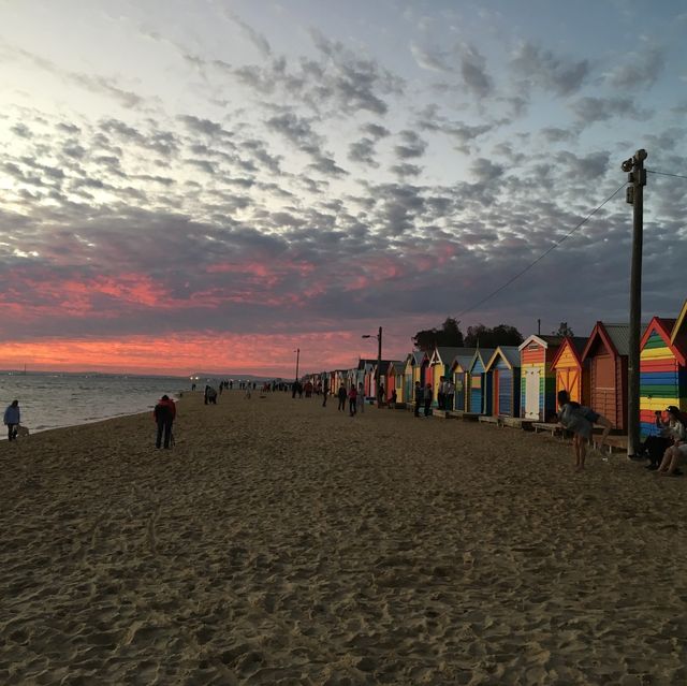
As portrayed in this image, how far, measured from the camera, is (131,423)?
27922 mm

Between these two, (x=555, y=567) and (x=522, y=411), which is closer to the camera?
(x=555, y=567)

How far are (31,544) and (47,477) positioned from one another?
5541 mm

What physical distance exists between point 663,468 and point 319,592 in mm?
9876

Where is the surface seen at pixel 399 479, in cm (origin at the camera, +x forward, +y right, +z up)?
(1136, 109, -263)

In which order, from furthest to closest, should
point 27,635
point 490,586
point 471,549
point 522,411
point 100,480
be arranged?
point 522,411
point 100,480
point 471,549
point 490,586
point 27,635

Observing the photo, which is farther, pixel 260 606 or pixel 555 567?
pixel 555 567

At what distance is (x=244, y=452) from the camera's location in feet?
51.4

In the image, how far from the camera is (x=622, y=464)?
45.1 ft

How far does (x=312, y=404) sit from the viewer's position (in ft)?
160

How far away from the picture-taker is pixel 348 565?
6.16m

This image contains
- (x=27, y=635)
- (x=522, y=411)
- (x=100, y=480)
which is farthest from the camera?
(x=522, y=411)

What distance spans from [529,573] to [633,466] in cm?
886

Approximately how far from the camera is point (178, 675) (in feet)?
12.6

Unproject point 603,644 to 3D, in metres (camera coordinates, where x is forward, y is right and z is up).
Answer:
(4.26, 1.88, -2.18)

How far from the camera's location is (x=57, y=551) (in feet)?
21.9

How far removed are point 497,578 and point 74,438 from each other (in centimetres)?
1836

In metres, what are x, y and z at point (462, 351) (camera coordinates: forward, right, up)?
(37.78, 7.60, -0.55)

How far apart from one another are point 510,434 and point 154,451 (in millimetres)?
12971

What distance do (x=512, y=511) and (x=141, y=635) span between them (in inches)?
230

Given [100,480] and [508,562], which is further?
[100,480]

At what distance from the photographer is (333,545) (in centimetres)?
687

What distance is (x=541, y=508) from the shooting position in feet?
29.3
